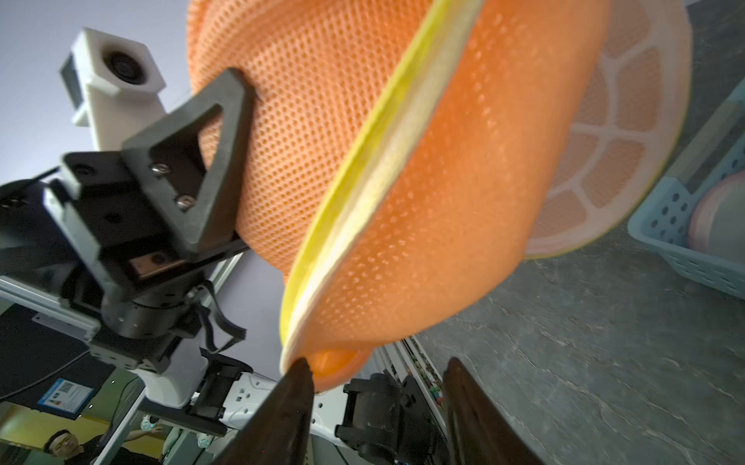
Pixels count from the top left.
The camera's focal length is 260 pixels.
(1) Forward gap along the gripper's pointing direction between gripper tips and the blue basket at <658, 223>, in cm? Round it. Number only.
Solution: 16
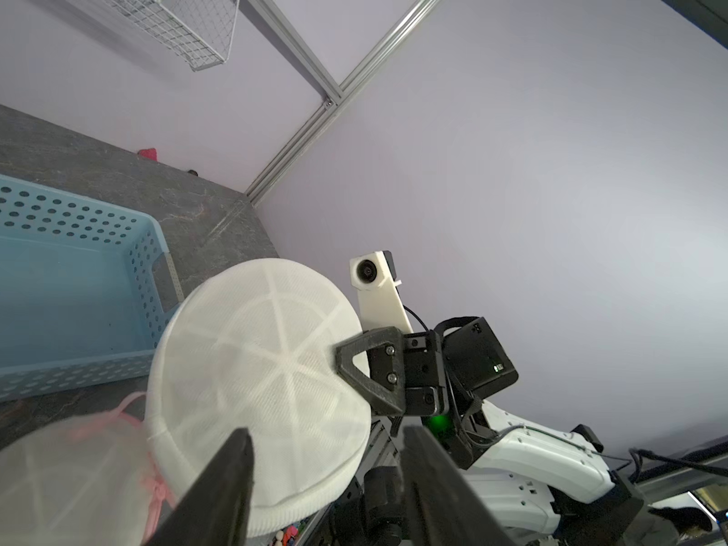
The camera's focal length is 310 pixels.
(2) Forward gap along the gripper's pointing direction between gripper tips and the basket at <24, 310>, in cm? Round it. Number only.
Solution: 22
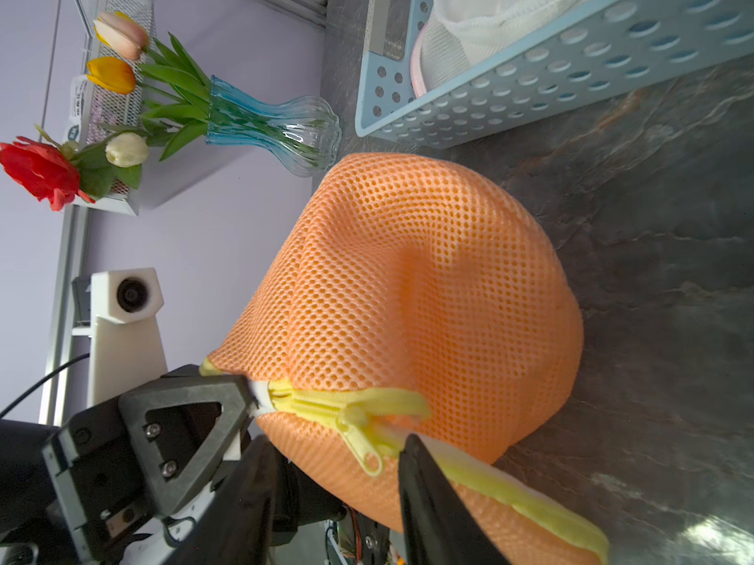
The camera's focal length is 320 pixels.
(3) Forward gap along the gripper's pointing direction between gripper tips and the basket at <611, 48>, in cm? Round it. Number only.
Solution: 9
